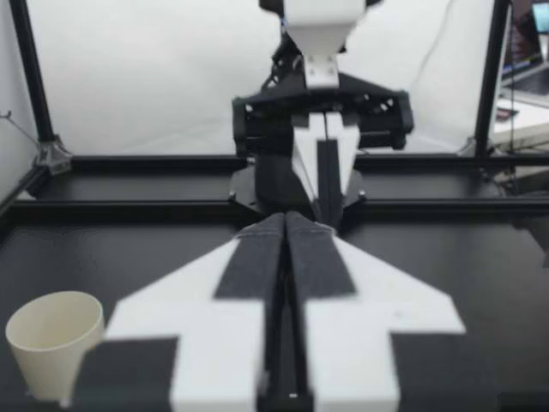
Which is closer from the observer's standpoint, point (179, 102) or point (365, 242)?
point (365, 242)

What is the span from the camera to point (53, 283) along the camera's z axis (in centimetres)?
63.8

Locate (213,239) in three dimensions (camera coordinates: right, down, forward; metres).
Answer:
(-0.103, 0.047, 0.720)

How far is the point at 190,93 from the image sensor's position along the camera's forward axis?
3.104 feet

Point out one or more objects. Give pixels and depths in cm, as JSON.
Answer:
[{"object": "cup", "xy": [52, 352], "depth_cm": 41.8}]

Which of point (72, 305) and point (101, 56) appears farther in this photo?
point (101, 56)

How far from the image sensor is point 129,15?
87.9 centimetres

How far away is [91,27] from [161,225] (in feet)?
1.212

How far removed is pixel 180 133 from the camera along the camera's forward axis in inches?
38.63

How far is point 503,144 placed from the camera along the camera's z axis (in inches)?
41.37

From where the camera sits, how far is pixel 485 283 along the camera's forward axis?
0.625 metres

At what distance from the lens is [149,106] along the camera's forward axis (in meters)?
0.953

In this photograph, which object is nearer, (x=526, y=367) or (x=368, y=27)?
(x=526, y=367)

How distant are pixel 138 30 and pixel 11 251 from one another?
40.8 cm

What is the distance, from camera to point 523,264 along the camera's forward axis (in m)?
0.656

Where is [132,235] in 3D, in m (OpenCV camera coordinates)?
(-0.212, 0.043, 0.730)

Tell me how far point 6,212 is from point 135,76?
1.028 ft

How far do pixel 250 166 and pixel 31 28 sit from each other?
40.6cm
